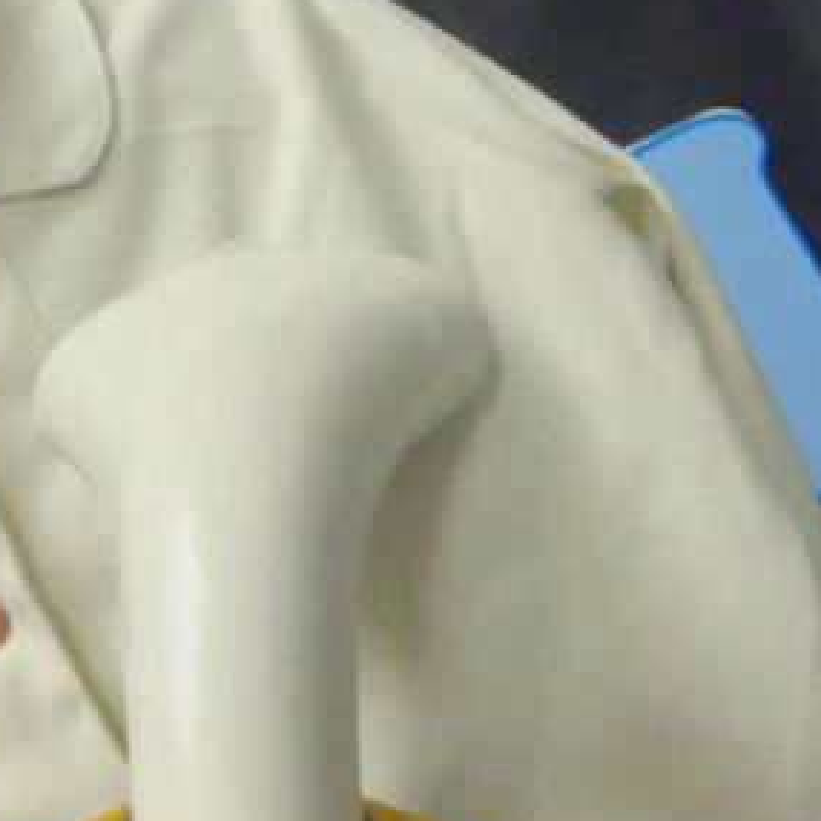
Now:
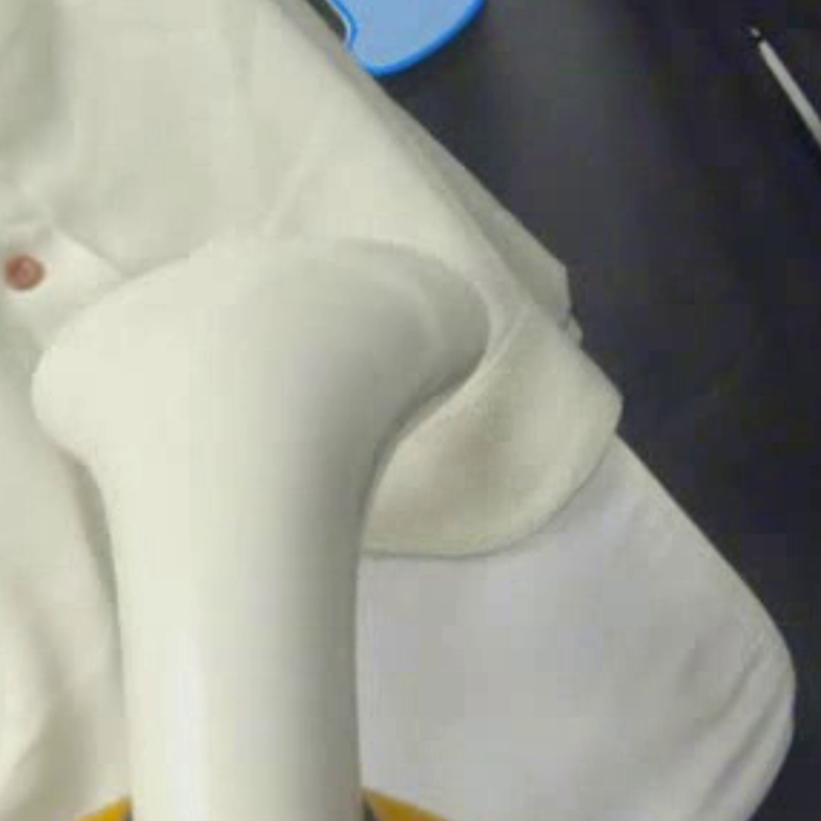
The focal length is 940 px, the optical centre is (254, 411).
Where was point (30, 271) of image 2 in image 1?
out of view
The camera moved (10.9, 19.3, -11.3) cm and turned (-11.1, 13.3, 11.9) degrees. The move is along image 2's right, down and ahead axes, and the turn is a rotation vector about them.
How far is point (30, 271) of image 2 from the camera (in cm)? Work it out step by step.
In image 1: out of view, so can't triangulate
Depth: about 32.9 cm
